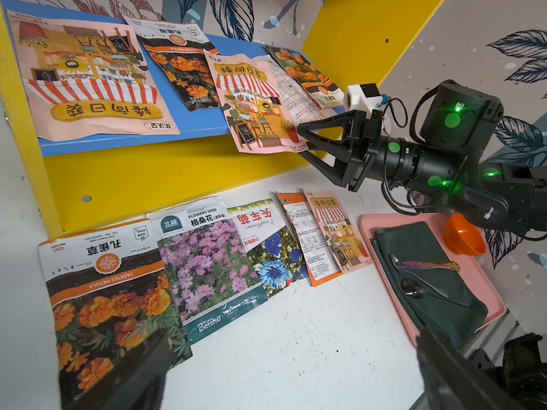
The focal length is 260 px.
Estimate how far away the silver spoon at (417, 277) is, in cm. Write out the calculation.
Physical span ≈ 15.4 cm
Edges: (390, 259), (447, 298)
Span in the image = √((447 − 390)² + (298 − 259)²) = 69 px
Distance = focal length × physical span ÷ span in the image = 260 × 15.4 ÷ 69 = 58.0 cm
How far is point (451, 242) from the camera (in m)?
0.664
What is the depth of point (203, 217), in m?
0.383
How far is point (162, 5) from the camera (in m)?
0.513
